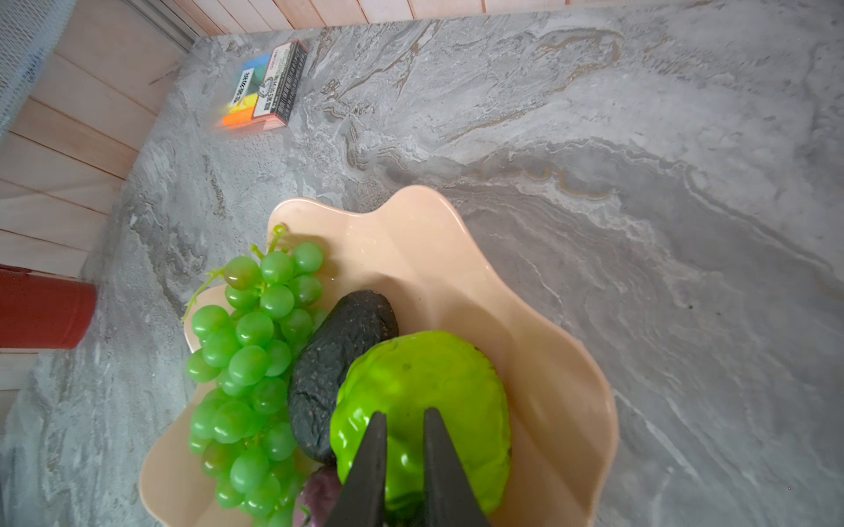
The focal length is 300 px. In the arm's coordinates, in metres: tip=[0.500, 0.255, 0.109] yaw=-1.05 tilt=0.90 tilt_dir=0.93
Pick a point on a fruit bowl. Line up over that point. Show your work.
Fruit bowl: pixel (405, 251)
Going straight down, the gripper lands at: (407, 427)
Error right in the picture ≈ -0.025 m
Error up in the picture ≈ 0.077 m
Picture right, in the arm's axes = (cos(yaw), sin(yaw)) = (cos(-1.05), sin(-1.05)) = (0.498, -0.867)
Picture up, in the arm's axes = (-sin(yaw), cos(yaw)) = (0.867, 0.498)
Move = error right × picture right + error up × picture up = -0.025 × (0.498, -0.867) + 0.077 × (0.867, 0.498) = (0.054, 0.060) m
Goal = tip + move = (0.500, 0.255) + (0.054, 0.060) = (0.554, 0.315) m
Length of the move = √(0.054² + 0.060²) = 0.081 m
Already lined up (within 0.02 m)? 0.081 ≥ 0.02, so no
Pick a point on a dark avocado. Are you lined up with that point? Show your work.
Dark avocado: pixel (358, 324)
Going straight down, the gripper lands at: (407, 427)
Error right in the picture ≈ -0.050 m
Error up in the picture ≈ 0.038 m
Picture right, in the arm's axes = (cos(yaw), sin(yaw)) = (cos(-1.05), sin(-1.05)) = (0.498, -0.867)
Picture up, in the arm's axes = (-sin(yaw), cos(yaw)) = (0.867, 0.498)
Move = error right × picture right + error up × picture up = -0.050 × (0.498, -0.867) + 0.038 × (0.867, 0.498) = (0.008, 0.062) m
Goal = tip + move = (0.500, 0.255) + (0.008, 0.062) = (0.508, 0.317) m
Length of the move = √(0.008² + 0.062²) = 0.063 m
Lined up (within 0.02 m)? 0.063 ≥ 0.02, so no
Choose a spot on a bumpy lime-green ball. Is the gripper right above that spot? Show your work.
Bumpy lime-green ball: pixel (423, 370)
Going straight down, the gripper lands at: (407, 427)
Error right in the picture ≈ 0.002 m
Error up in the picture ≈ 0.016 m
Picture right, in the arm's axes = (cos(yaw), sin(yaw)) = (cos(-1.05), sin(-1.05)) = (0.498, -0.867)
Picture up, in the arm's axes = (-sin(yaw), cos(yaw)) = (0.867, 0.498)
Move = error right × picture right + error up × picture up = 0.002 × (0.498, -0.867) + 0.016 × (0.867, 0.498) = (0.015, 0.006) m
Goal = tip + move = (0.500, 0.255) + (0.015, 0.006) = (0.515, 0.261) m
Length of the move = √(0.015² + 0.006²) = 0.016 m
Lined up (within 0.02 m)? 0.016 < 0.02, so yes
